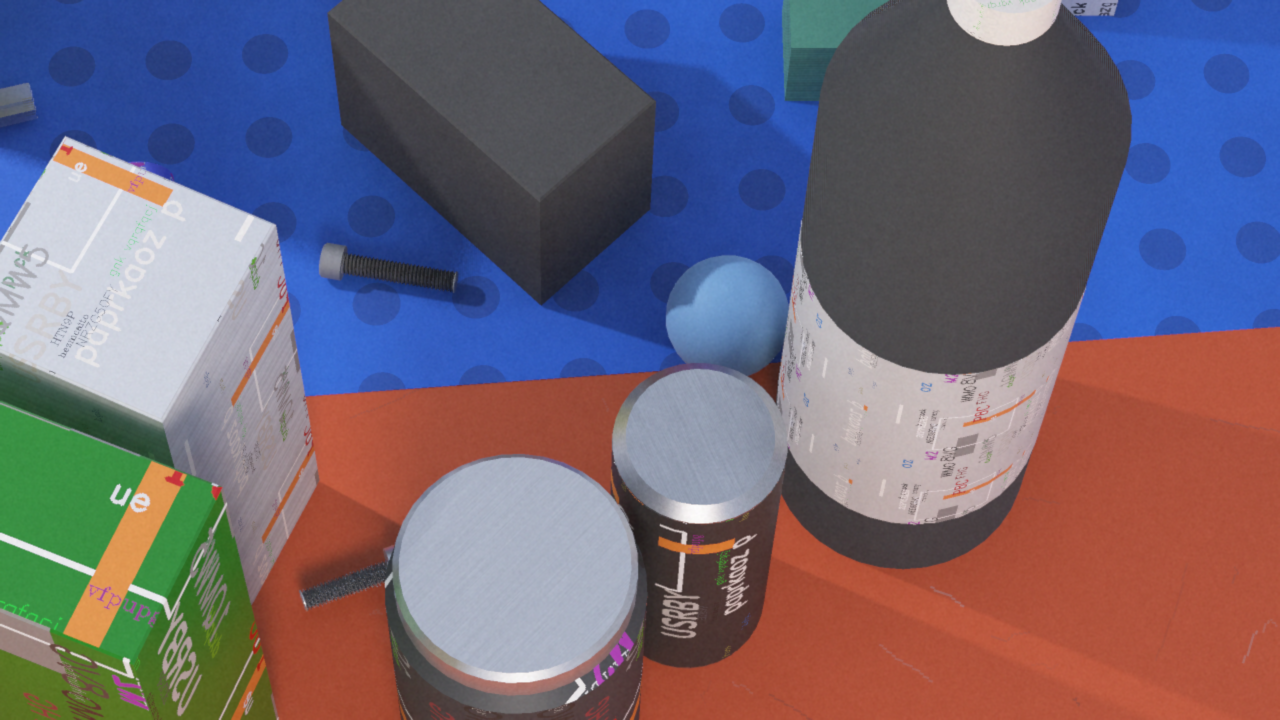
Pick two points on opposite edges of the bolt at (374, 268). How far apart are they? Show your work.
Real size ≈ 4.9 cm
Endpoints: (320, 259), (457, 282)
Size in pixels = sqrt((457 - 320)^2 + (282 - 259)^2) = 139 px
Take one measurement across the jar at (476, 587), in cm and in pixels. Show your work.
Real size ≈ 7.7 cm
Endpoints: (385, 587), (646, 587)
Size in pixels = 646 - 385 = 261 px
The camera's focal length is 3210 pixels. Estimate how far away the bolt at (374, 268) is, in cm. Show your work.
Depth = focal length * real size / size in pixels = 3210 * 4.9 / 139 = 113.2 cm
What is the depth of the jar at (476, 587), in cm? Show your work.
Depth = focal length * real size / size in pixels = 3210 * 7.7 / 261 = 94.7 cm
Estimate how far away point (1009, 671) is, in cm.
107.7
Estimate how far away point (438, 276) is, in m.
1.125
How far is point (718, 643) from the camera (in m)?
1.055
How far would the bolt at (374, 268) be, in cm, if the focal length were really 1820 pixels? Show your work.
Depth = focal length * real size / size in pixels = 1820 * 4.9 / 139 = 64.2 cm
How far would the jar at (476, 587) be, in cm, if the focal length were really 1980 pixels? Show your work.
Depth = focal length * real size / size in pixels = 1980 * 7.7 / 261 = 58.4 cm
